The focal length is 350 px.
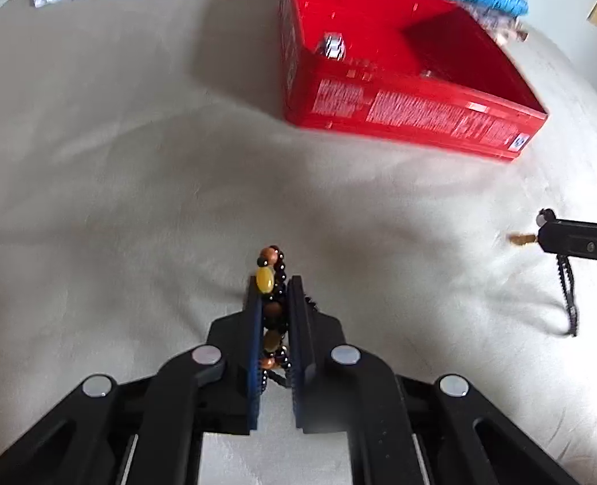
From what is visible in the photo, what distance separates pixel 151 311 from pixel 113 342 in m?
0.027

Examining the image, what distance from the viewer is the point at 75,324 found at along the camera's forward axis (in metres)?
0.159

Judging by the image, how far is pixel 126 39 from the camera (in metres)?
0.278

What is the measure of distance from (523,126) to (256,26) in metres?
0.294

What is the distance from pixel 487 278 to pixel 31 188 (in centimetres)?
32.8

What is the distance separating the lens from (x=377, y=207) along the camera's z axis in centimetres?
24.1

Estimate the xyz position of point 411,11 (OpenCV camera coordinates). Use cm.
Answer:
(15.5, -29.7, 37.2)

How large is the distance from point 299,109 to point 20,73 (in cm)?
27.6

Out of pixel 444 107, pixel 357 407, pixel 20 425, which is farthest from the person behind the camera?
pixel 444 107

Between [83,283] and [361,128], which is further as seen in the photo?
[361,128]

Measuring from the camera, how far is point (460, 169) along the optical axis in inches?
11.11

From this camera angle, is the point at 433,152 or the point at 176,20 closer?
the point at 433,152

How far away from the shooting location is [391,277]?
0.711ft

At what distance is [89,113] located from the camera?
226 millimetres

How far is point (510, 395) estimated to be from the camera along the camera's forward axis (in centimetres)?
19.2

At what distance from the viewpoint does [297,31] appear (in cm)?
22.8

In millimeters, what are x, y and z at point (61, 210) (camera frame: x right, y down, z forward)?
(-149, -17, 186)
